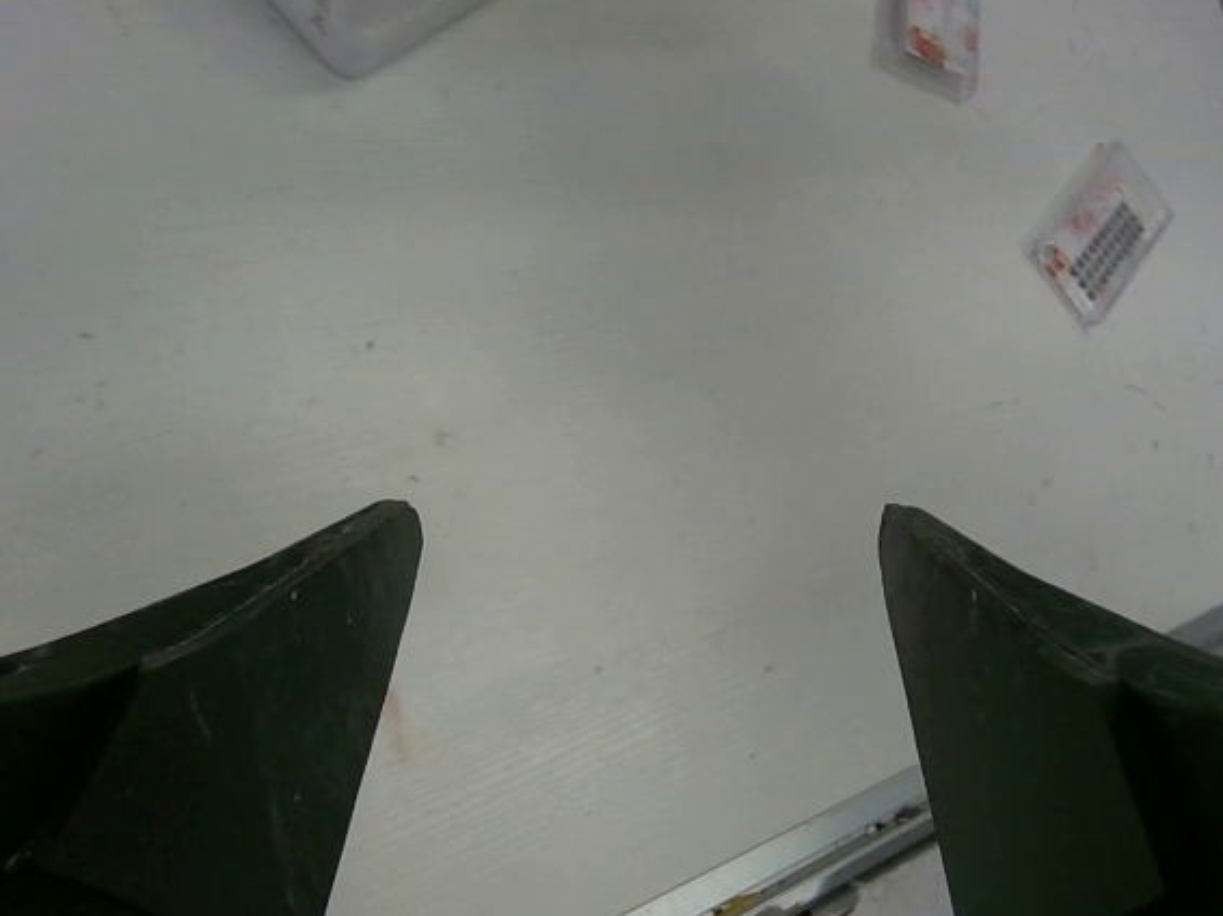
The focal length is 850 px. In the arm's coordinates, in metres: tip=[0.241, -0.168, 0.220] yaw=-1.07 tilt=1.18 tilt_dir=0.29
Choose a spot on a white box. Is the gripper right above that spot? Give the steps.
White box: at (361, 18)
Spot straight below the gripper: (431, 587)
Offset right in the image ≈ -0.049 m
Offset up in the image ≈ 0.199 m
Image right, in the arm's axes = (cos(yaw), sin(yaw)) = (cos(-1.07), sin(-1.07)) = (0.480, -0.877)
Image up, in the arm's axes = (-sin(yaw), cos(yaw)) = (0.877, 0.480)
Move = offset right × image right + offset up × image up = -0.049 × (0.480, -0.877) + 0.199 × (0.877, 0.480) = (0.151, 0.138) m
Goal = tip + move = (0.241, -0.168) + (0.151, 0.138) = (0.392, -0.030) m
Length of the move = √(0.151² + 0.138²) = 0.205 m
Lined up (within 0.02 m)? 0.205 ≥ 0.02, so no
